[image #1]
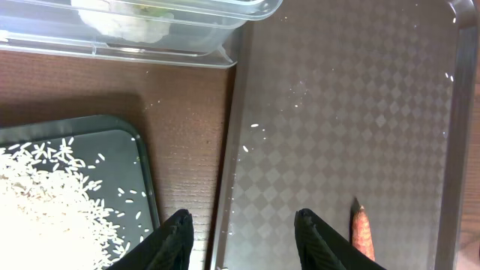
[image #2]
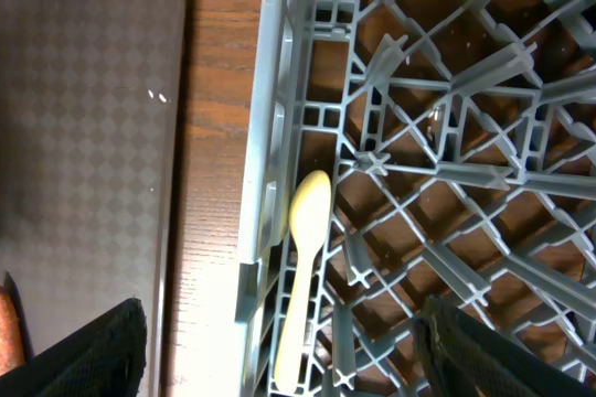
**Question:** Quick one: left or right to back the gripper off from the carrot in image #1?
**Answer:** Left

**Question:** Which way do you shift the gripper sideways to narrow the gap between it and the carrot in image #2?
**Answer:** Left

